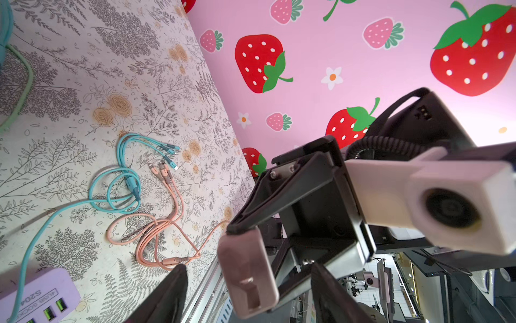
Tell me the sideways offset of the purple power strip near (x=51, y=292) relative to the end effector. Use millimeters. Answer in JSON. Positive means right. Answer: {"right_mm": -208}
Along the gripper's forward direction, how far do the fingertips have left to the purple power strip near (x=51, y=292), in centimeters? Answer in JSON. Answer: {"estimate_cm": 4.9}
